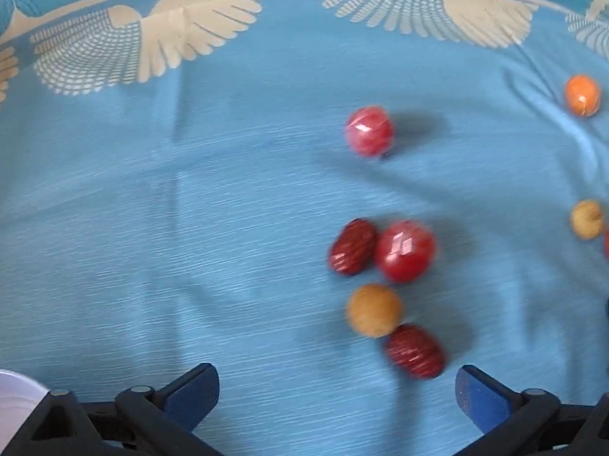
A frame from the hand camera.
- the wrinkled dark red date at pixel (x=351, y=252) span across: 0.021 m
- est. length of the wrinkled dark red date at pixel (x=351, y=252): 0.032 m
